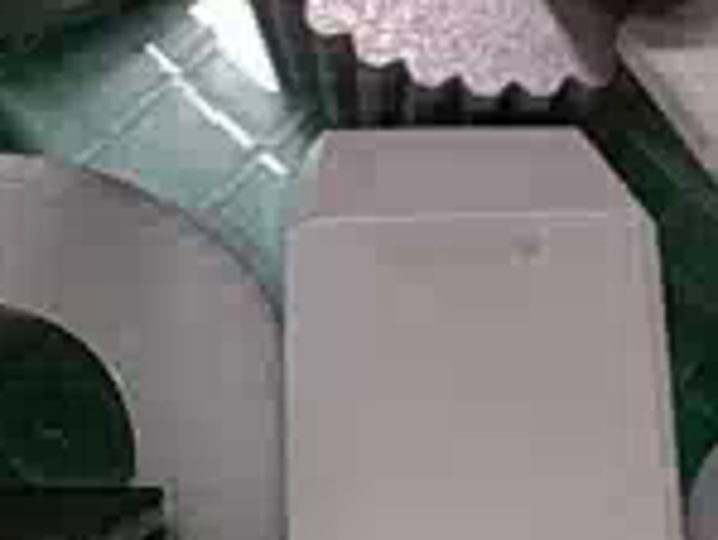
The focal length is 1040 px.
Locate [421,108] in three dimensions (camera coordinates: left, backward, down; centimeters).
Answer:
(-1.2, -18.8, -2.9)

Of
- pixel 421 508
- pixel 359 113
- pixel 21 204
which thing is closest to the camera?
pixel 421 508

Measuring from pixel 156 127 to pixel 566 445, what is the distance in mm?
136

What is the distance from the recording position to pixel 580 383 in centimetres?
13.4

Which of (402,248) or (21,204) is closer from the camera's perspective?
(402,248)

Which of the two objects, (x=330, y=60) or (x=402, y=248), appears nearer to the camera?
(x=402, y=248)

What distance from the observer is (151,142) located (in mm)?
237

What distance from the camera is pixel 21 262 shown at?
0.578ft

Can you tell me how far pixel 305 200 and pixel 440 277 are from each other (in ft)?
0.082

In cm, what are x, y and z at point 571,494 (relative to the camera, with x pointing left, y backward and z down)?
(-2.7, -13.2, 2.9)

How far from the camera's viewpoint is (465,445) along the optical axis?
0.439 ft

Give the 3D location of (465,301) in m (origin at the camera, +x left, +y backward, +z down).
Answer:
(-0.014, -0.137, 0.004)

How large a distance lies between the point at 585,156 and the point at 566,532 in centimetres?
6.4

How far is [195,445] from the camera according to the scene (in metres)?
0.169

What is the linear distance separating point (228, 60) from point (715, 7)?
0.400 feet

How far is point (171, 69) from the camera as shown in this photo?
0.240 metres

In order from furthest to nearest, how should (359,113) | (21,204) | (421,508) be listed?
(359,113)
(21,204)
(421,508)

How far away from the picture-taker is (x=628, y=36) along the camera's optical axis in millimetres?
160

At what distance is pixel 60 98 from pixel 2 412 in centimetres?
6.6

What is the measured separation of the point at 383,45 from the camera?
0.181m

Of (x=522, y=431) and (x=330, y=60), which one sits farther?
(x=330, y=60)

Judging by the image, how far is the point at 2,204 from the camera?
0.584 feet

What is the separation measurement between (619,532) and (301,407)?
0.141 ft
